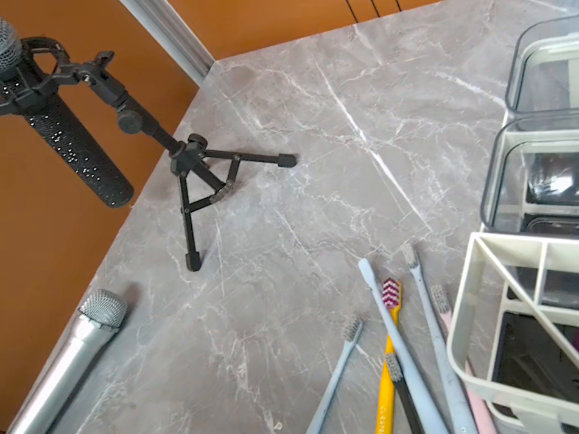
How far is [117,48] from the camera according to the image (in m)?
0.74

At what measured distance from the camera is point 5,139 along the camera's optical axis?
0.63m

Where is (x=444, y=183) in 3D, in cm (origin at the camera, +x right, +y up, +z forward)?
(14.9, 3.0, 37.2)

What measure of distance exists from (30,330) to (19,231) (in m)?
0.13

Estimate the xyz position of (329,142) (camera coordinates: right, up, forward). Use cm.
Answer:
(5.2, 8.4, 50.0)

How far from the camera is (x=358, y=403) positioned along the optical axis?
1.032 ft

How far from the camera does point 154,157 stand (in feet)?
2.47

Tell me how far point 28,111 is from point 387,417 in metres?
0.42

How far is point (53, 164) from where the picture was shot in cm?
67.3

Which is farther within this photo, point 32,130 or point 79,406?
point 32,130

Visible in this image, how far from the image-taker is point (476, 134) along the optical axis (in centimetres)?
37.8

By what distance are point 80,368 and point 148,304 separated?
9.6cm

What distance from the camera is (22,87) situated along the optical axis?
17.12 inches

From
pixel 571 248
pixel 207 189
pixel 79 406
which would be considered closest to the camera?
pixel 571 248

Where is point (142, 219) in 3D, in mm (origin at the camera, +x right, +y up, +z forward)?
(-205, -5, 651)

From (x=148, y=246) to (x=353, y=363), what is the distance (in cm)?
37.0

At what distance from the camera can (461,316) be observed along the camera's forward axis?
193mm

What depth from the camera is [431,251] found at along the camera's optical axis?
1.127ft

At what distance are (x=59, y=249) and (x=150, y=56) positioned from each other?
1.104 ft

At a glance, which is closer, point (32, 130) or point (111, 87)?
point (111, 87)

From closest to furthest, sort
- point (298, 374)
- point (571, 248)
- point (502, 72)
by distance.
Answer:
point (571, 248) < point (298, 374) < point (502, 72)

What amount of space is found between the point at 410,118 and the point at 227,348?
298 millimetres
